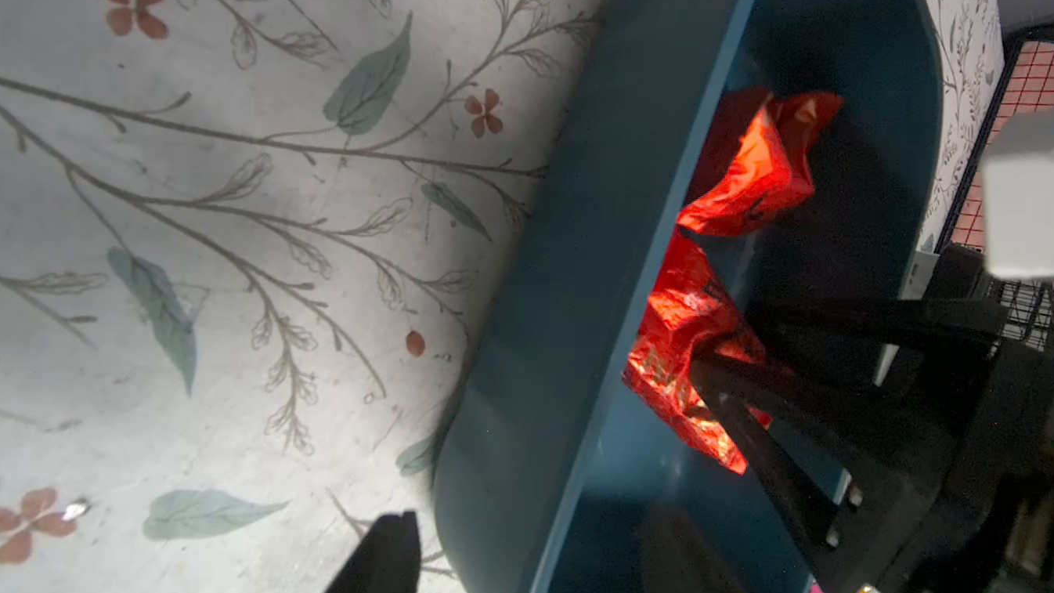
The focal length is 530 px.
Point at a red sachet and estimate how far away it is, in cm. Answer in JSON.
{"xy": [767, 174], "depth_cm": 19.4}
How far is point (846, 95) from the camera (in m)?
0.23
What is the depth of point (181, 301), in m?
0.12
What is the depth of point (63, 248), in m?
0.11
